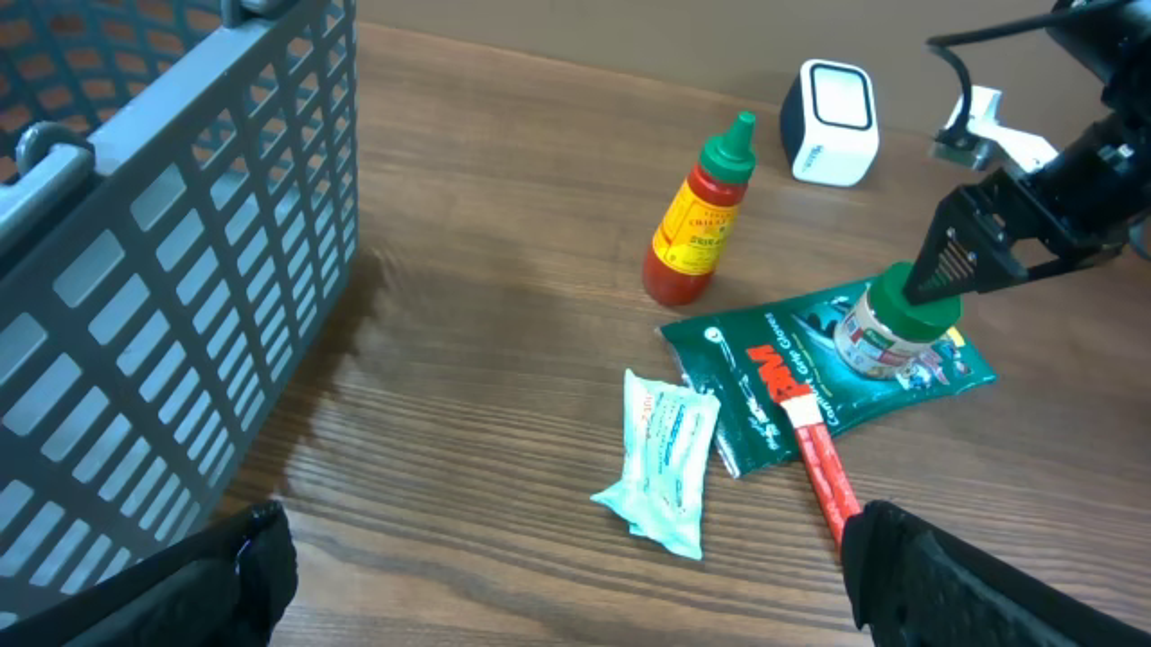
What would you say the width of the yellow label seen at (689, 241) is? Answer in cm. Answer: 5.2
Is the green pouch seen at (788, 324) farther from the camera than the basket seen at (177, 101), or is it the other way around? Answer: green pouch
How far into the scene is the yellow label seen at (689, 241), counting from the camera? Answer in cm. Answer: 46.9
